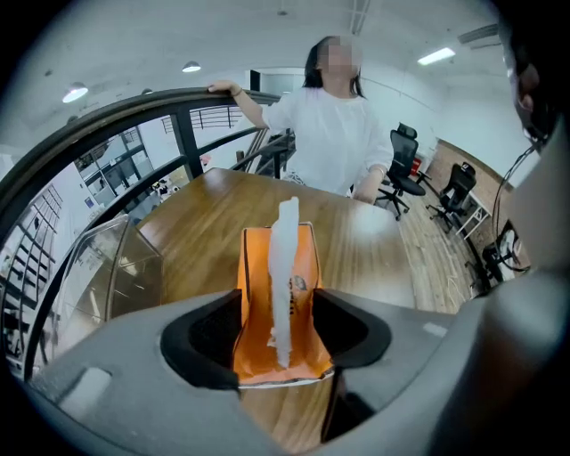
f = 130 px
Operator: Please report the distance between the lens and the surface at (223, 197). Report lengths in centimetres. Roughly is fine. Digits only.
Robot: 33
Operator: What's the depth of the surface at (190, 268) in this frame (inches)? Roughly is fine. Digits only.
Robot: 8
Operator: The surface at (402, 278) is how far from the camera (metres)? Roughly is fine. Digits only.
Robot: 0.20
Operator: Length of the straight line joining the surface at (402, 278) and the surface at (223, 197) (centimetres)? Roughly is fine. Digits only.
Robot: 44
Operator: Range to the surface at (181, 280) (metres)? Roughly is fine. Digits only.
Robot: 0.18
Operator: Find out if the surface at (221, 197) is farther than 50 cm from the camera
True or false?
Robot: False
